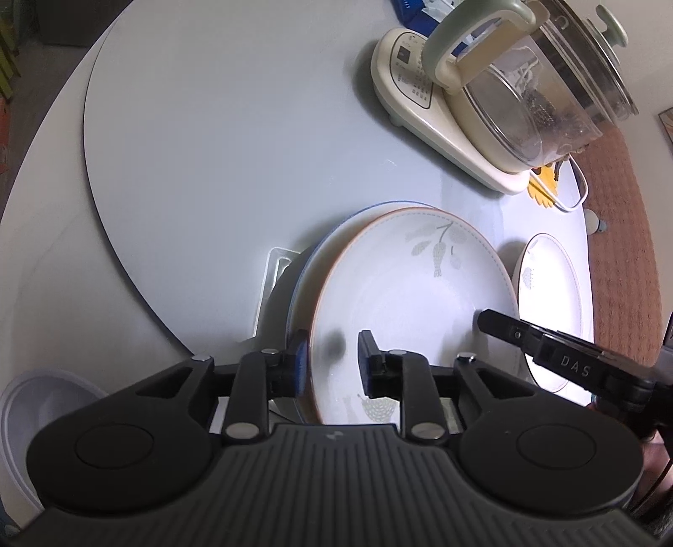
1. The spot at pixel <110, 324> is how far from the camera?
16.9 cm, roughly.
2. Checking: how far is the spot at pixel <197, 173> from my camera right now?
19.7 cm, roughly.
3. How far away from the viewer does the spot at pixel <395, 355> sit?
Close to 11.1 cm.
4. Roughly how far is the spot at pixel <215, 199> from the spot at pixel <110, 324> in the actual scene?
~11.3 cm
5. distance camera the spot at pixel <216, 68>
22.0 cm, roughly.
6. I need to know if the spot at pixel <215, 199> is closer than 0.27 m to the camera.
Yes.
